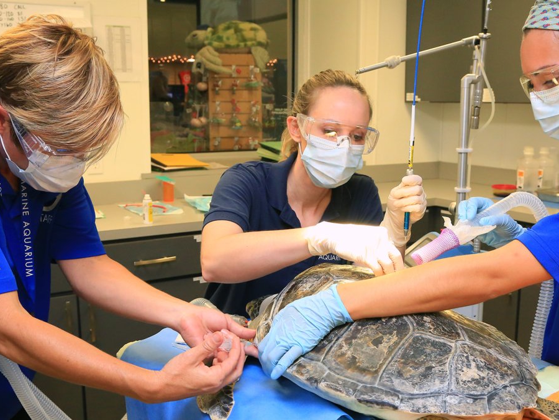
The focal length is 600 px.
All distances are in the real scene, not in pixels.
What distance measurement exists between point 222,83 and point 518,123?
1.83 metres

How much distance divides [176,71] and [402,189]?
235 centimetres

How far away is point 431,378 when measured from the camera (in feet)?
3.47

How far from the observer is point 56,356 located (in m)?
1.10

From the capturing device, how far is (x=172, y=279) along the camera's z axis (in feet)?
9.13

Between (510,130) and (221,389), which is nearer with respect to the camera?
(221,389)

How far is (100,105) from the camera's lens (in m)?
1.22

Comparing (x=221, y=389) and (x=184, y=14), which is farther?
(x=184, y=14)

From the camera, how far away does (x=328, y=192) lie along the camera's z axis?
1884 millimetres

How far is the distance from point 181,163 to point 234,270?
6.32 ft

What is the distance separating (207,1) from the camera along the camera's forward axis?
3660 mm

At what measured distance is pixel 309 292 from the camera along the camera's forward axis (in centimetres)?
135

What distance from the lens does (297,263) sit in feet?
5.49

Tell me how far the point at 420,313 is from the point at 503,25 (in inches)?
97.2

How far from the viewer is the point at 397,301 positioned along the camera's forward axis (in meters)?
1.17

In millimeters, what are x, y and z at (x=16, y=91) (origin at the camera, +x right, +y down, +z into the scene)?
(-499, -226, 1169)

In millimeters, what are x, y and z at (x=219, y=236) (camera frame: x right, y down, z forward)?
(-156, 70, 1577)

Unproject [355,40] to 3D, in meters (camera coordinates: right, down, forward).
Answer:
(0.47, -1.05, 3.69)

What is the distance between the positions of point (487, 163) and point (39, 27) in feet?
10.5

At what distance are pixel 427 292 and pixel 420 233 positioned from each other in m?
2.23

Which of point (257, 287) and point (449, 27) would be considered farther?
point (449, 27)

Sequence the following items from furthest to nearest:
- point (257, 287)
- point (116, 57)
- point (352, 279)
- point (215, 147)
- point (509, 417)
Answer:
point (215, 147), point (116, 57), point (257, 287), point (352, 279), point (509, 417)

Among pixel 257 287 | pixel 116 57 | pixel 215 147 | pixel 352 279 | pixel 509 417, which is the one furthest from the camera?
pixel 215 147
